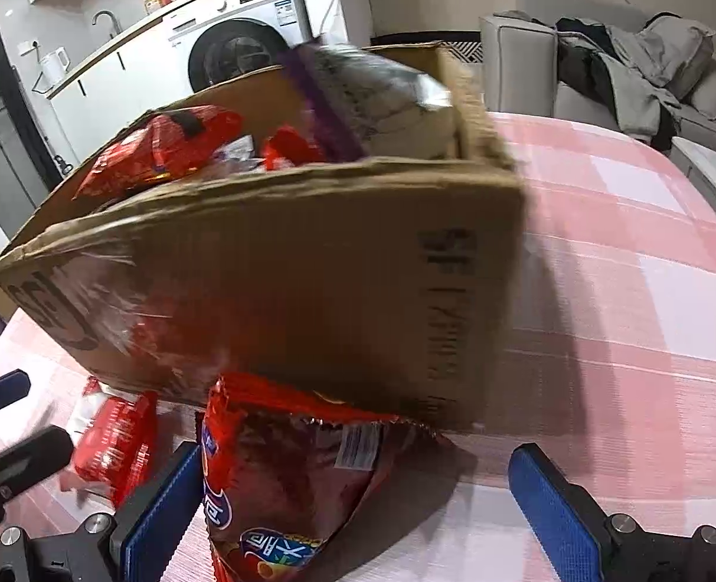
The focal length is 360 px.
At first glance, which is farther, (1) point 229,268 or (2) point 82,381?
(2) point 82,381

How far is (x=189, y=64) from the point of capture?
4.532 feet

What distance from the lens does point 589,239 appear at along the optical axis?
217 millimetres

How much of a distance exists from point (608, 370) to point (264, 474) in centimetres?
16.5

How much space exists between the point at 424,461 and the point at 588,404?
0.272 ft

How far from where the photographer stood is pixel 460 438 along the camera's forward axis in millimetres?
140

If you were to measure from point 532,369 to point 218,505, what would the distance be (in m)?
0.15

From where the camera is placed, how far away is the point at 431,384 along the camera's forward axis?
0.369 ft

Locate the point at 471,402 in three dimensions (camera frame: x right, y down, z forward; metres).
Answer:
(0.040, 0.038, 0.119)

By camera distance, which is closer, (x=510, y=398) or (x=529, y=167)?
(x=510, y=398)

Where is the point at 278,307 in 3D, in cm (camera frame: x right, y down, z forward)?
(-2.1, 0.4, 9.3)

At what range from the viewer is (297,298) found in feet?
0.29

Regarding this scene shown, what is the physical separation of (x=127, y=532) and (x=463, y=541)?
4.56 inches

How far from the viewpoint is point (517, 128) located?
36.4 centimetres

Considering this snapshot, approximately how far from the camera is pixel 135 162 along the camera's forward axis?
0.14 m

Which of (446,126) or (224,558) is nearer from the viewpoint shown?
(224,558)

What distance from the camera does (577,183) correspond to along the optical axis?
27.0 centimetres

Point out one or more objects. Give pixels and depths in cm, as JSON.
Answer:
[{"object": "red cone-snack bag", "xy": [284, 499], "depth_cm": 9.6}]
